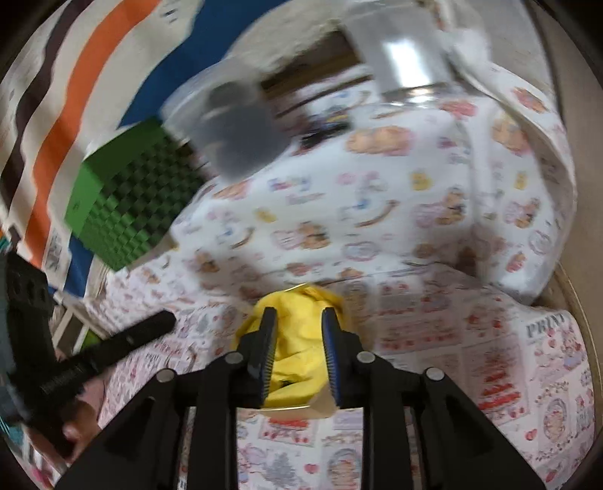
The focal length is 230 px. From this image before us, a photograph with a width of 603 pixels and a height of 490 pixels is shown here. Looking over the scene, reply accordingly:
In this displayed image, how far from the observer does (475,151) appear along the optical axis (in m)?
0.113

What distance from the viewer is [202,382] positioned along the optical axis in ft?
0.204

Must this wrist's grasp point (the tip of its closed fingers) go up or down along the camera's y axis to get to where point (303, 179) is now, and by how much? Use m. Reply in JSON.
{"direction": "up", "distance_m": 0.092}

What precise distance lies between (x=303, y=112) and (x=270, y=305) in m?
0.211

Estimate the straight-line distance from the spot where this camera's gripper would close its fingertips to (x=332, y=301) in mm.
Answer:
71

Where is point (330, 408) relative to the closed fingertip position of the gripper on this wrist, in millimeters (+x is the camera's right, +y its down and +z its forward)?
(22, 78, 13)

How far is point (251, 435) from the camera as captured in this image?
0.158 meters

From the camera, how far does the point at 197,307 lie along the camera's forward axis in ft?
1.138

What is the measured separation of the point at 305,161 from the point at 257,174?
0.153 feet

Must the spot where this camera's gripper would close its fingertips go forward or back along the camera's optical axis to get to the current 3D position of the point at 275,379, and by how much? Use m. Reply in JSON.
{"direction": "forward", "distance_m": 0.055}

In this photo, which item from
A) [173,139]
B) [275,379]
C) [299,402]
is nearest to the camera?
[299,402]

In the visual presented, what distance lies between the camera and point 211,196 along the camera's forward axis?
0.679 ft

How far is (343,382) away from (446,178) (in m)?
0.157

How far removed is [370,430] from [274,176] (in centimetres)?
16.9

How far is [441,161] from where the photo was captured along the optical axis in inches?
5.28

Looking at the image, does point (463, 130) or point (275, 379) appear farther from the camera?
point (275, 379)

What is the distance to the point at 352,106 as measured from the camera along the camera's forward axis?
195 millimetres

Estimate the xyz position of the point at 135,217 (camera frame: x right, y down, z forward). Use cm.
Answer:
(-17.2, -3.9, 19.5)

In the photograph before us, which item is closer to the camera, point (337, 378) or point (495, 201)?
point (337, 378)

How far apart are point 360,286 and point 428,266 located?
0.073m

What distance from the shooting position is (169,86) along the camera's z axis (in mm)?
191

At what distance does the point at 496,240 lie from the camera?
14.2 centimetres

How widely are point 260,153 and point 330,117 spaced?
0.072 meters

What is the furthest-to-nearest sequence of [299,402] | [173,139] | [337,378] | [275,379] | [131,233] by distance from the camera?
1. [173,139]
2. [131,233]
3. [275,379]
4. [299,402]
5. [337,378]

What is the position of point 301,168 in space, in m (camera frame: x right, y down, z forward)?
(0.001, -0.063, 0.162)

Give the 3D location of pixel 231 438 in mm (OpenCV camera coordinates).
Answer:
(-18, 49, 45)

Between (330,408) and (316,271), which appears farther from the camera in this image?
(316,271)
